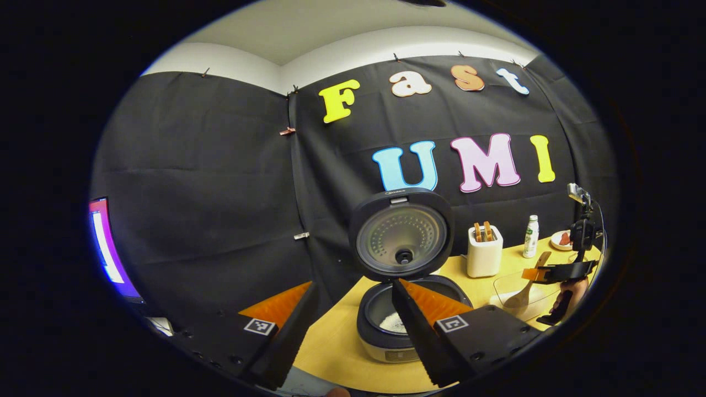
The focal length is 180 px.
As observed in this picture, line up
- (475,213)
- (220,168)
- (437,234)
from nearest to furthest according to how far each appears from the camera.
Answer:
(437,234) → (220,168) → (475,213)

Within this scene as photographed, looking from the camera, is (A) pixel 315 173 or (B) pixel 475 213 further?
(A) pixel 315 173

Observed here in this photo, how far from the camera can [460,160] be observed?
745 mm

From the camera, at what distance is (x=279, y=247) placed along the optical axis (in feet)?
2.87

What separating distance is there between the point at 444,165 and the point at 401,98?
48.5 centimetres

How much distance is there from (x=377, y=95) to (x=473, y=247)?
99.1 centimetres

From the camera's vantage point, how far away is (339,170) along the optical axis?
3.201 feet

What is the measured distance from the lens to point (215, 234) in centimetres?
57.2

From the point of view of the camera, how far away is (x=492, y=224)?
0.69 m

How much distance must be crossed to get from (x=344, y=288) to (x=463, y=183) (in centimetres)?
103.2

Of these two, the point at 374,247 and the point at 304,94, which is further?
the point at 304,94

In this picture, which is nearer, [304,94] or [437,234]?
[437,234]

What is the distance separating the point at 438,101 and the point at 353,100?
50.2cm

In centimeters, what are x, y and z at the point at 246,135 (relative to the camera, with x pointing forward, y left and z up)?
(77.2, 57.7, 38.9)

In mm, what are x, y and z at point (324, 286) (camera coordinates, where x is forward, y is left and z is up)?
(1090, 198, -697)

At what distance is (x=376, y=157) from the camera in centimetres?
89.3

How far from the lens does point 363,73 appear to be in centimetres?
85.9

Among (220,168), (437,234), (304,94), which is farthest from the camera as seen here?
(304,94)

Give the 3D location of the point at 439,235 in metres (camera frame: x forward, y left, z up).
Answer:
(0.367, -0.201, -0.097)

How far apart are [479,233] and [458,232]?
284 millimetres

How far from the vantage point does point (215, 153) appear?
606 mm

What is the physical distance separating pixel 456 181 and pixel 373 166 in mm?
440

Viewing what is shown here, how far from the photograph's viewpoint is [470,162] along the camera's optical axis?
0.72 meters
